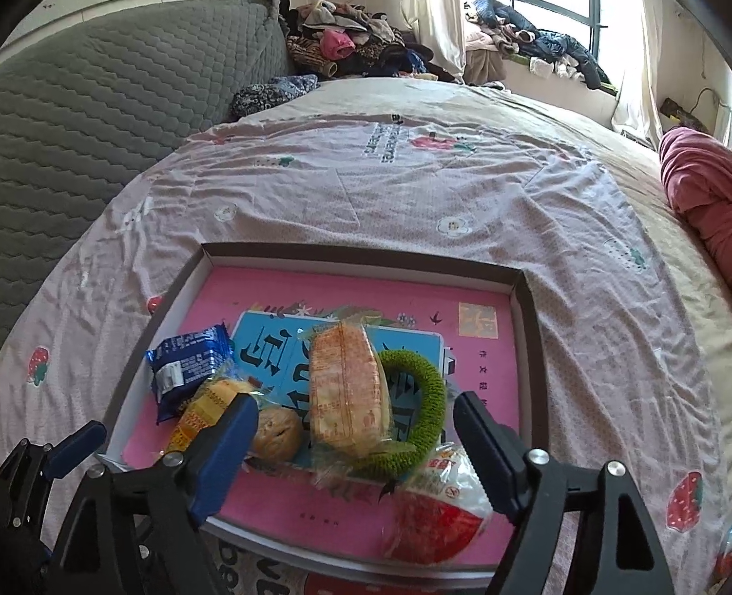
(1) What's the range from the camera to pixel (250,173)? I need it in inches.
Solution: 16.2 inches
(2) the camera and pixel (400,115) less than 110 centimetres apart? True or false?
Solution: True
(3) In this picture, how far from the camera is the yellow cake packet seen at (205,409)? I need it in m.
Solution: 0.154 metres
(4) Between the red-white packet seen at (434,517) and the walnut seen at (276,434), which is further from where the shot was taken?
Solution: The walnut
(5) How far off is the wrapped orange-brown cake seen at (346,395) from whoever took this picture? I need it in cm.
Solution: 15.1 centimetres
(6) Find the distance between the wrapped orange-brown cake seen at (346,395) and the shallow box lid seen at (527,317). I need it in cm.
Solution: 14.9 centimetres
